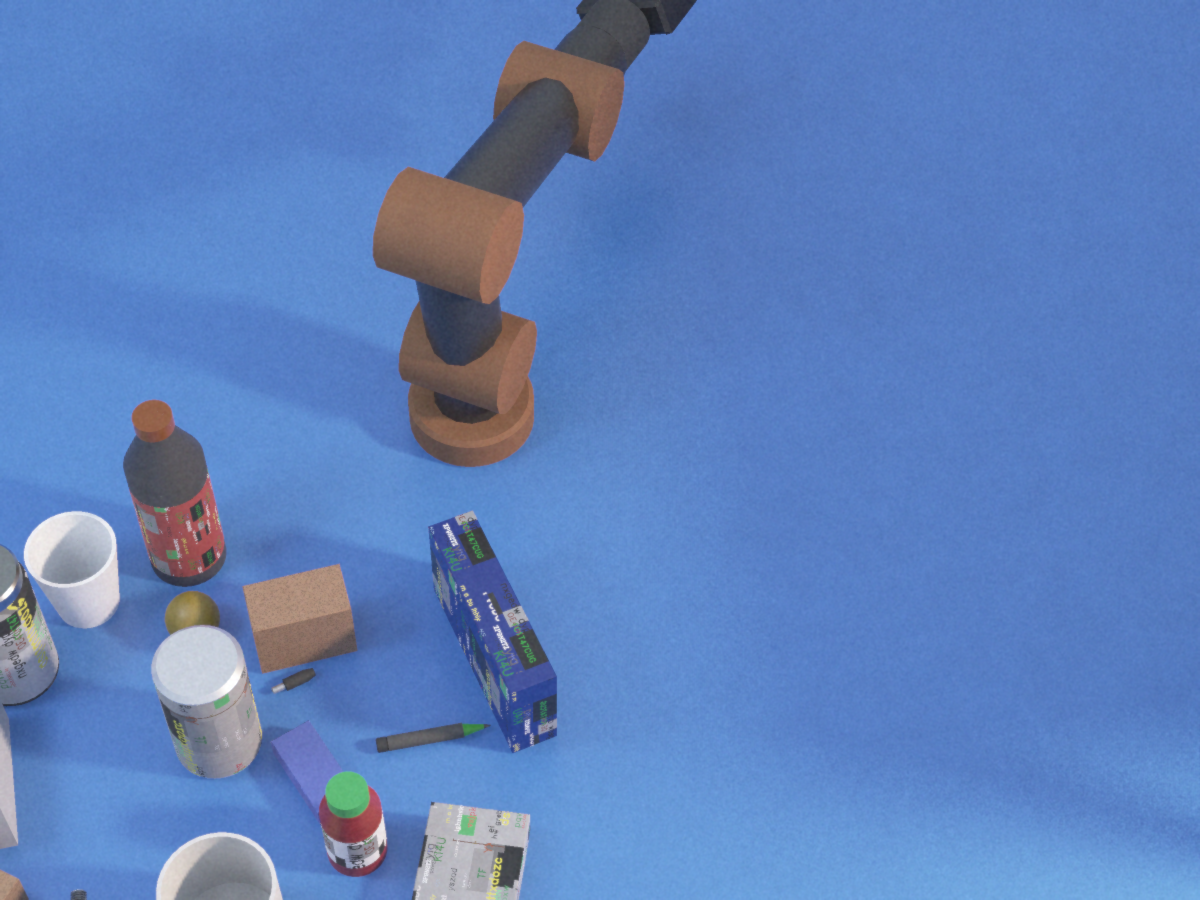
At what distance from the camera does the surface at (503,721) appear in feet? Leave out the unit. 5.2
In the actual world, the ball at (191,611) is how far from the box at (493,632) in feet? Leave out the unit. 0.8
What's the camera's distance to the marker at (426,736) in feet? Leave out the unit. 5.2
